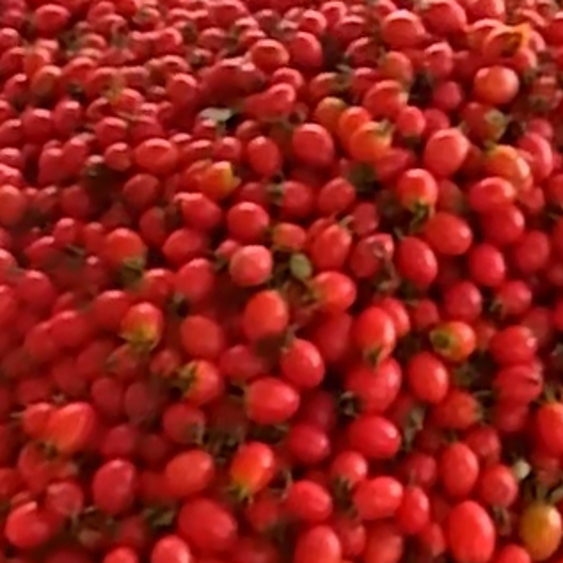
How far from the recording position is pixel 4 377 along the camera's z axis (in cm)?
69.7

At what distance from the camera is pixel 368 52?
0.733 metres

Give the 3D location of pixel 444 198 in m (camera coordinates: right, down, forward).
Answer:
(0.099, -0.051, 0.681)

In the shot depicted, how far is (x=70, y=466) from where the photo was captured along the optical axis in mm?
634

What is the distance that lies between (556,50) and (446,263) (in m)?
0.177

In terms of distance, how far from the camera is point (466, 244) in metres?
0.666

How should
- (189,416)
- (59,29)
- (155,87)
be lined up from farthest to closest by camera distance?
1. (59,29)
2. (155,87)
3. (189,416)

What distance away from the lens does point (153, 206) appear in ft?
2.301

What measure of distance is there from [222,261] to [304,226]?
5.3 centimetres

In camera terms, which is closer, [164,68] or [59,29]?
[164,68]

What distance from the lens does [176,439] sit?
0.622 m

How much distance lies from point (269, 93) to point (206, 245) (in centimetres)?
11.2

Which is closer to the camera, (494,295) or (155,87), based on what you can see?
(494,295)

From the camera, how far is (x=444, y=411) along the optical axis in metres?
0.648

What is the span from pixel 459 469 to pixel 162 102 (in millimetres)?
325

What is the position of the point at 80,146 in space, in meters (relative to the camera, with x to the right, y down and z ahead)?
(-0.137, -0.092, 0.759)

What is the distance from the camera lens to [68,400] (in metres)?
0.664

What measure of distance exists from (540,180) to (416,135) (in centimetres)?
8.1

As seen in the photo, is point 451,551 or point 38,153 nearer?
point 451,551

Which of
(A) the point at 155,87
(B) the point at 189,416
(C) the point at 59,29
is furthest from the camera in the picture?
(C) the point at 59,29

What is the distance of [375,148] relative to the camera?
2.201ft

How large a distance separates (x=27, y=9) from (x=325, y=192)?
0.457 m

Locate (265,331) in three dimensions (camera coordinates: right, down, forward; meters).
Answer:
(-0.009, 0.027, 0.632)
